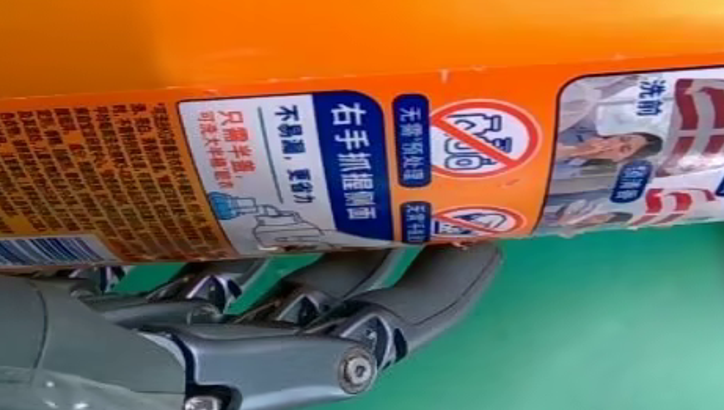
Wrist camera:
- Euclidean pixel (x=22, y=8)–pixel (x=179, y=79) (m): 0.03
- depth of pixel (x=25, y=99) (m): 0.11
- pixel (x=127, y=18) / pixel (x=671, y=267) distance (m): 0.27
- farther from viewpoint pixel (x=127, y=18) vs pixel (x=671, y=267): pixel (x=671, y=267)
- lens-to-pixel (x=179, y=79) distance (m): 0.11
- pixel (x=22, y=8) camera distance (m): 0.10
